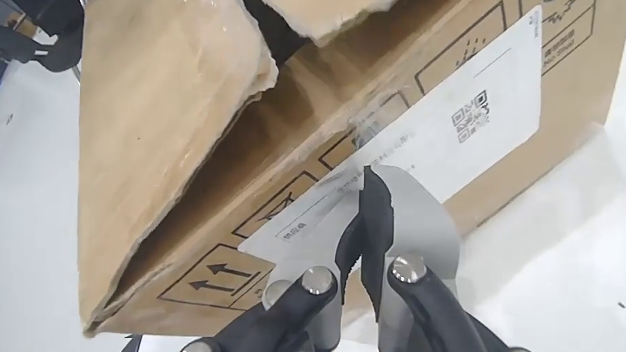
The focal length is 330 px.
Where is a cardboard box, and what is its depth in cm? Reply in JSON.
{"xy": [177, 114], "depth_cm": 12.5}
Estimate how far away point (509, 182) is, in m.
0.19
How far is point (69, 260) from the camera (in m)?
1.61
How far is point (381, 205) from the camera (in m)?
0.10
